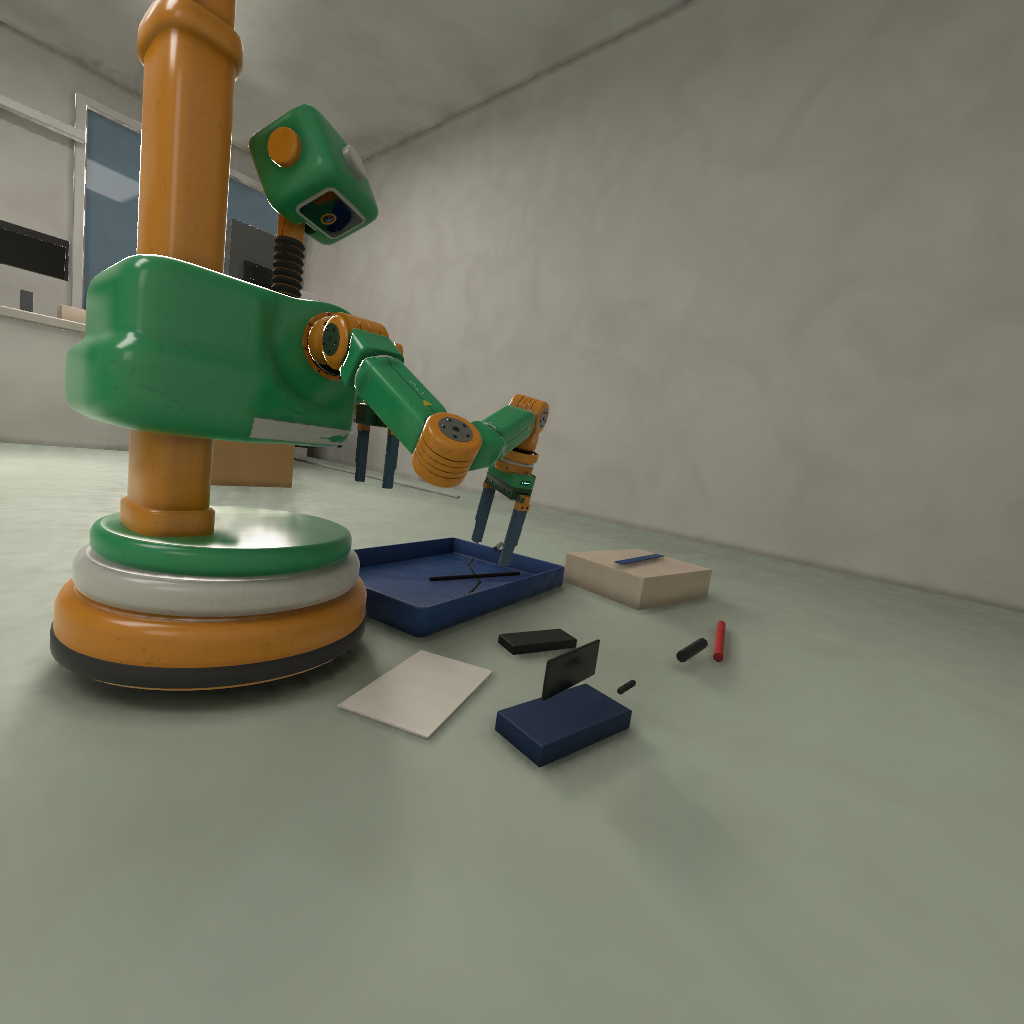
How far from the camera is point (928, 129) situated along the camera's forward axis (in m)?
2.157

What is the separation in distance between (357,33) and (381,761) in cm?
468.1

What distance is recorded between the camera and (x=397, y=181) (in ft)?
15.041

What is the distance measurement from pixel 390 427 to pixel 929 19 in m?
3.281

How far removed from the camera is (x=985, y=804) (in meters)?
0.631

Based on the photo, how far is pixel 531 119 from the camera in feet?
11.702

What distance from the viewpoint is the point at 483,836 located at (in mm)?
469

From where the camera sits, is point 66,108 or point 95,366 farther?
point 66,108

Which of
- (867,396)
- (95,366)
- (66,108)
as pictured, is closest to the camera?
(95,366)

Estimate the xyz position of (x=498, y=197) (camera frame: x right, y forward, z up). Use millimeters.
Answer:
(-106, 3779, 2458)

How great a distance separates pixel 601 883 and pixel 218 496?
226.6 cm

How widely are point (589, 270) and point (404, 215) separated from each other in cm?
228.5

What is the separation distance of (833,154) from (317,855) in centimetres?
334.4

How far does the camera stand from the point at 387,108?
4.102m

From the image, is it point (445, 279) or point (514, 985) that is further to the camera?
point (445, 279)

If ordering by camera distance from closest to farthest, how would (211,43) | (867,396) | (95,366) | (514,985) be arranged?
1. (514,985)
2. (95,366)
3. (211,43)
4. (867,396)

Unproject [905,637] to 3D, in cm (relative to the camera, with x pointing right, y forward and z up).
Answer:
(112.0, 137.6, -35.7)

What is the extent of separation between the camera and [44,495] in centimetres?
171.1

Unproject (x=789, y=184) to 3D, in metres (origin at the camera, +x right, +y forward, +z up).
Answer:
(1.439, 2.506, 1.698)

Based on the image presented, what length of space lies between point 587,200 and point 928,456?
2552 millimetres

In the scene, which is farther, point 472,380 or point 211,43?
point 472,380

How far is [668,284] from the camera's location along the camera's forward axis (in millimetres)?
2919

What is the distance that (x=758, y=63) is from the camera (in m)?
2.594
